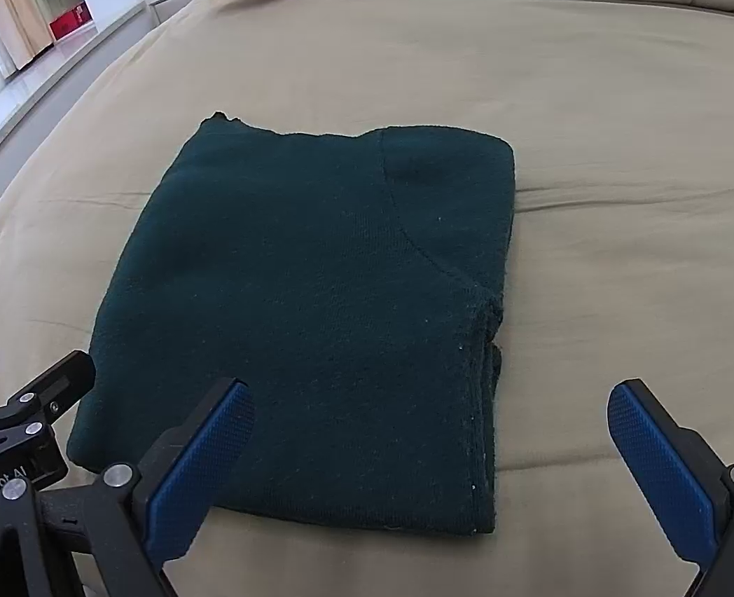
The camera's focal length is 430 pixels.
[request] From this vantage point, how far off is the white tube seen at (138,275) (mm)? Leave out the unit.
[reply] not visible
